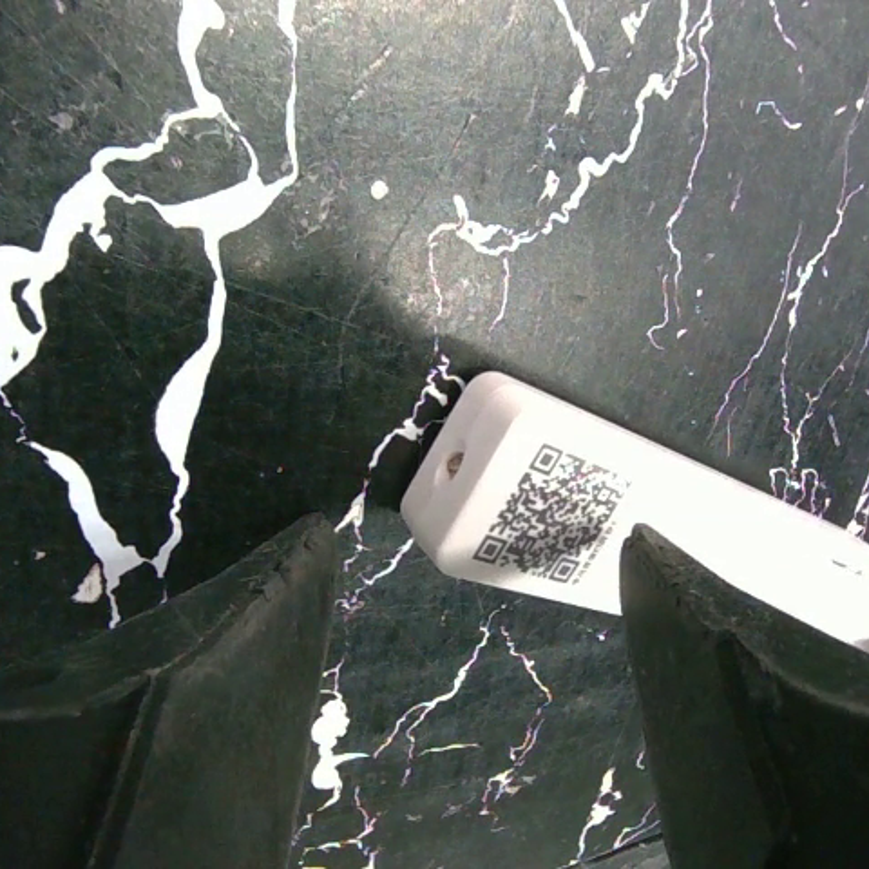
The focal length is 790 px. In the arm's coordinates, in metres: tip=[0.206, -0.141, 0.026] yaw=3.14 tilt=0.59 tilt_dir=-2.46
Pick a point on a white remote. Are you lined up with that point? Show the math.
White remote: at (542, 480)
Spot straight below the gripper: (475, 535)
Offset right in the image ~ 0.010 m
Offset up in the image ~ 0.014 m
Image right, in the arm's axes = (cos(yaw), sin(yaw)) = (cos(3.14), sin(3.14)) = (-1.000, 0.002)
Image up, in the arm's axes = (-sin(yaw), cos(yaw)) = (-0.002, -1.000)
Move = offset right * image right + offset up * image up = 0.010 * (-1.000, 0.002) + 0.014 * (-0.002, -1.000) = (-0.010, -0.014) m
New position = tip + move = (0.206, -0.141) + (-0.010, -0.014) = (0.196, -0.155) m
Length of the move = sqrt((-0.010)**2 + (-0.014)**2) = 0.017 m
Lined up (within 0.02 m)? 0.017 < 0.02, so yes
